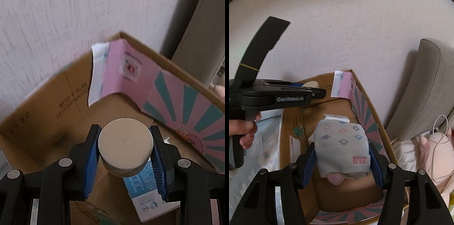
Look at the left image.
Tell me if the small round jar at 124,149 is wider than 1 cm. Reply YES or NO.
YES

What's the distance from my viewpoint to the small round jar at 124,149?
99 mm

